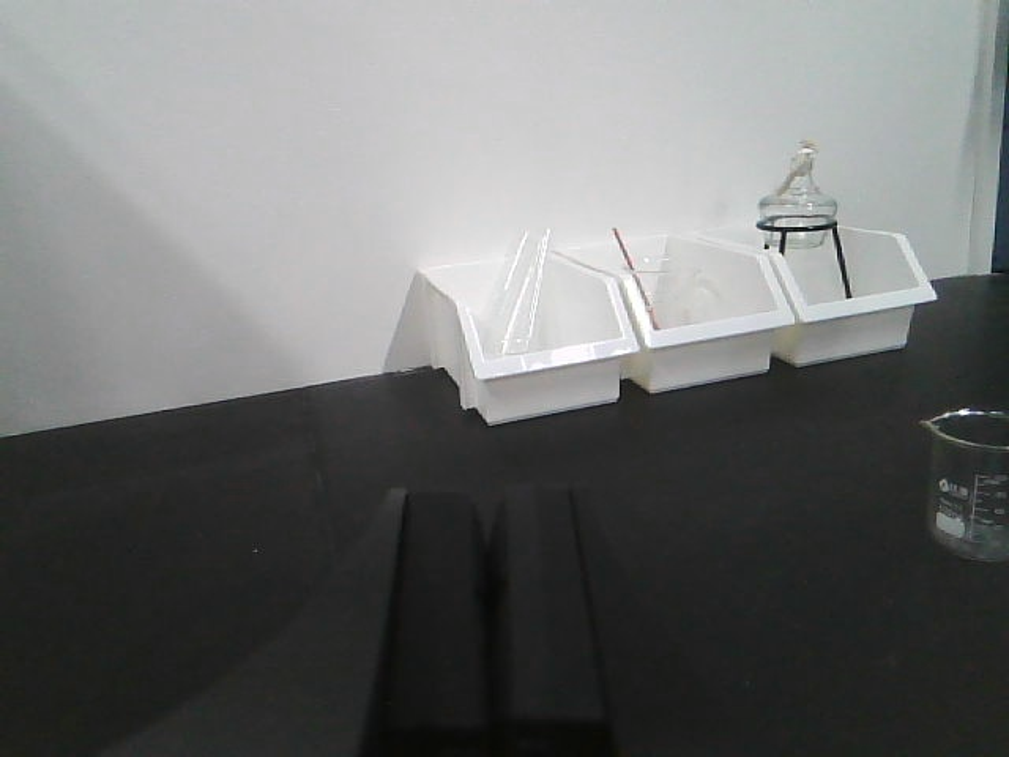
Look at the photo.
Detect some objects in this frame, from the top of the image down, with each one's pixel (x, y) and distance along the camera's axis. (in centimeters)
- clear glass flask: [798, 202]; 79.8 cm
- black ring stand: [809, 223]; 79.4 cm
- white plastic bin: [886, 279]; 80.2 cm
- glass beaker: [675, 294]; 89.0 cm
- white plastic bin: [702, 311]; 83.7 cm
- white plastic bin: [582, 333]; 75.5 cm
- glass beaker: [968, 489]; 43.4 cm

